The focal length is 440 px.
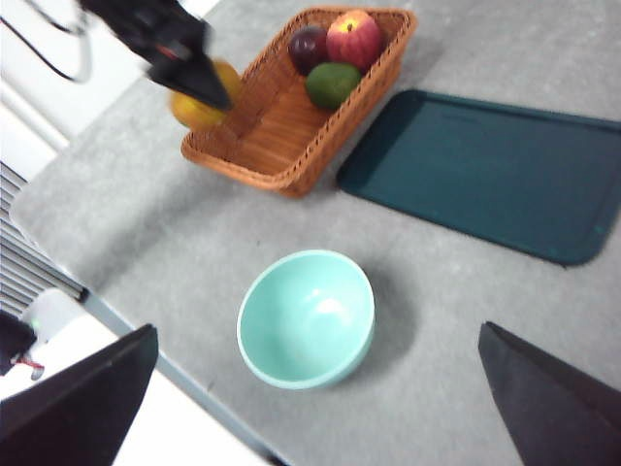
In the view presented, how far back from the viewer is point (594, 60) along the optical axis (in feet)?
1.545

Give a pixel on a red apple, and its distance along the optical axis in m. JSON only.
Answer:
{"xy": [351, 33], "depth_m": 0.517}

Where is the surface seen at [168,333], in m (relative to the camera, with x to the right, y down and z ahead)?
(-0.159, 0.108, 0.465)

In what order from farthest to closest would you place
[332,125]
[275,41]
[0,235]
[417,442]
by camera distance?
[0,235], [275,41], [332,125], [417,442]

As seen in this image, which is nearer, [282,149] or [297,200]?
[297,200]

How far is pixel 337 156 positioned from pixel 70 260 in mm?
380

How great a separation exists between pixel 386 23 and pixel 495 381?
1.707 ft

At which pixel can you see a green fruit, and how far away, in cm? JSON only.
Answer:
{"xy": [332, 82], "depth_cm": 51.1}

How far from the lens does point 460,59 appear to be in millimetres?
544

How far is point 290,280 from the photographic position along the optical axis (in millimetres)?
419

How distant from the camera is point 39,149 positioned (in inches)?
53.17

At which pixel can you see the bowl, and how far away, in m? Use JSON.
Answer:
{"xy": [306, 311], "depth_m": 0.423}

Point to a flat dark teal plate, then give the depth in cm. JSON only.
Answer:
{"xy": [485, 165], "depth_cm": 44.0}

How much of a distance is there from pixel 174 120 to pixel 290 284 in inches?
15.87

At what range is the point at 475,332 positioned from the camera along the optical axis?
1.181 ft

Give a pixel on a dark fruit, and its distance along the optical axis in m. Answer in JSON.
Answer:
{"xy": [309, 44], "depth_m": 0.555}

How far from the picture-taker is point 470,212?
417 millimetres

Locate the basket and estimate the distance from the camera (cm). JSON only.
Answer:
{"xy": [273, 136], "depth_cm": 57.2}

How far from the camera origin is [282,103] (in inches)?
23.76

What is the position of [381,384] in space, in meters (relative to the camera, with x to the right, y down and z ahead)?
(0.052, 0.127, 0.363)

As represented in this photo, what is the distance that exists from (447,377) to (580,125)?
0.909ft

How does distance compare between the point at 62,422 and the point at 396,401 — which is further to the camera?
the point at 396,401

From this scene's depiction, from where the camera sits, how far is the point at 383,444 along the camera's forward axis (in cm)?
33.8
